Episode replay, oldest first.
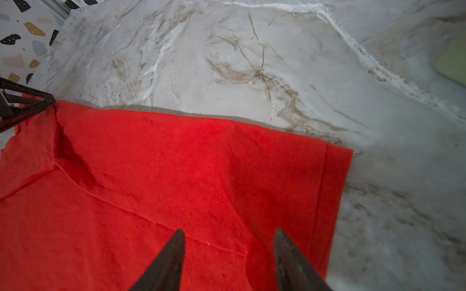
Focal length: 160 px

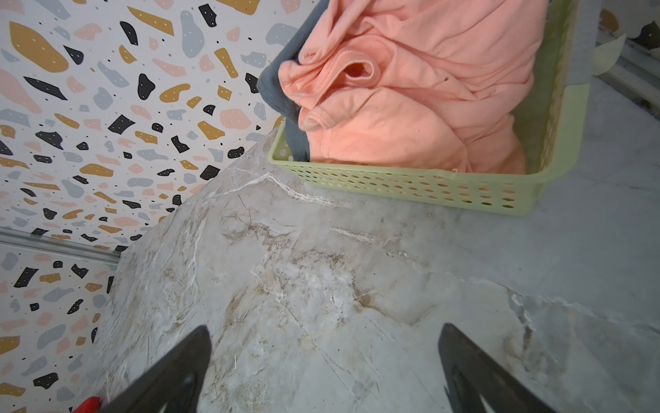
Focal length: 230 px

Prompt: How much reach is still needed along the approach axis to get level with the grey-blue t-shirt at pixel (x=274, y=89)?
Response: Around 19.1 cm to go.

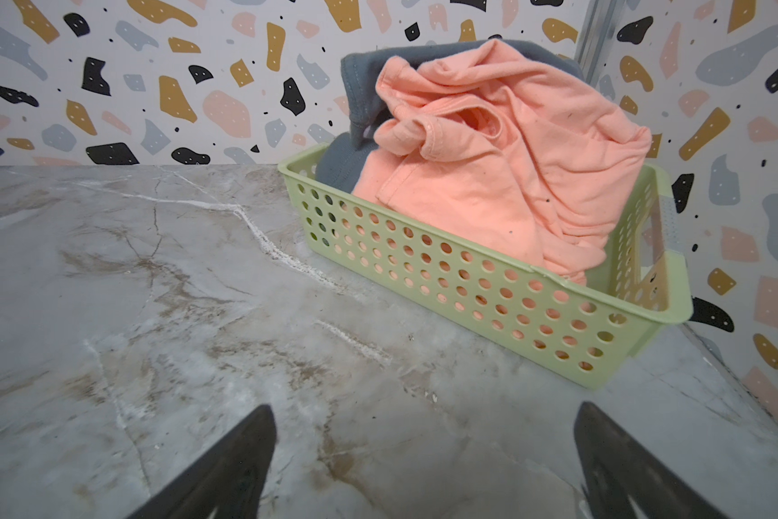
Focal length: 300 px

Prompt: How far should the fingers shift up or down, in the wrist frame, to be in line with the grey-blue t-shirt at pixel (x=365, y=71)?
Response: Around 9.3 cm up, I think.

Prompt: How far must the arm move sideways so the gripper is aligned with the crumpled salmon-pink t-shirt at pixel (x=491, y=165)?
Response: Approximately 4.5 cm to the right.

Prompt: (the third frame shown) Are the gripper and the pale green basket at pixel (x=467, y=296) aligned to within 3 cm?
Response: No.

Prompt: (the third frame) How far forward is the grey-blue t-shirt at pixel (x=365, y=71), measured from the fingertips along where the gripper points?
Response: Close to 17.5 cm.

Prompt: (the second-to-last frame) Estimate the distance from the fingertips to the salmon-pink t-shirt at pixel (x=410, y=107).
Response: I'd put it at 17.9 cm.

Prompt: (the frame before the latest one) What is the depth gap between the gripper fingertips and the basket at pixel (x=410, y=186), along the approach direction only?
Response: 14.0 cm or so.

